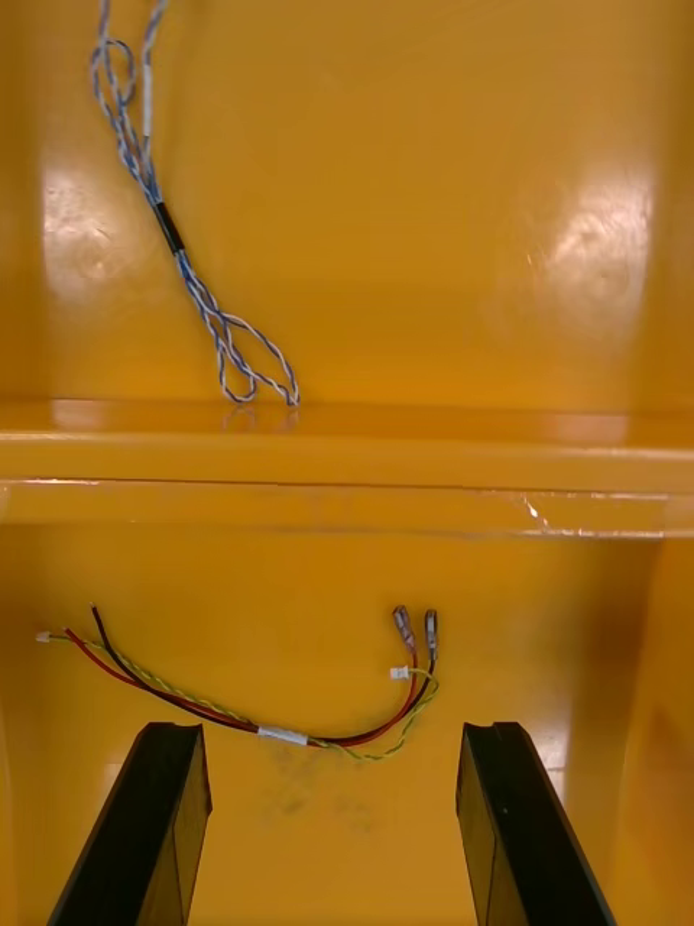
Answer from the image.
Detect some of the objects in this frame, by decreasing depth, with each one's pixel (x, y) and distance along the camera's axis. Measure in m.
red black wire harness: [420, 682], 0.261 m
blue white twisted cable: [114, 102], 0.216 m

